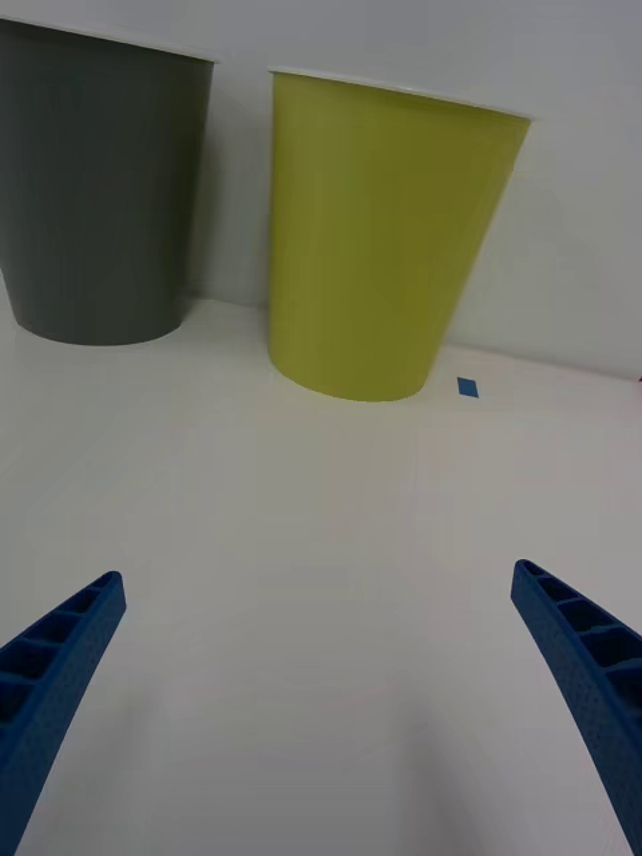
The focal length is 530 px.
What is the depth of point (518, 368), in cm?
58.5
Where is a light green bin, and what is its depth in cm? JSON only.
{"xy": [381, 242], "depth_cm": 37.9}
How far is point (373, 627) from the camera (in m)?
0.263
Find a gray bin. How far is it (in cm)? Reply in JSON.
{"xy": [100, 202], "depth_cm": 39.9}
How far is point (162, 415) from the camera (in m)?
0.391
